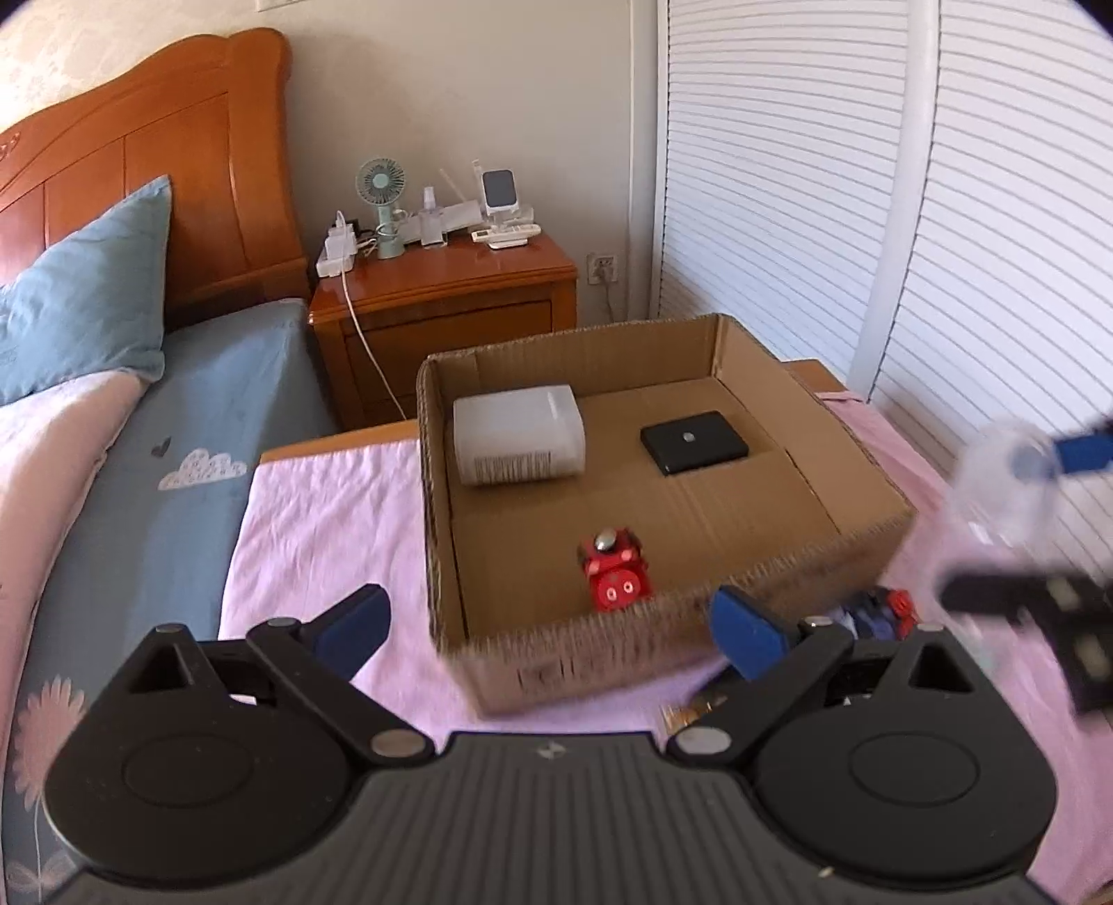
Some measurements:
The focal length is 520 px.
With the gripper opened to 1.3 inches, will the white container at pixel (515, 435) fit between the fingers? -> No.
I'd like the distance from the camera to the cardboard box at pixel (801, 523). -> 11.9 inches.
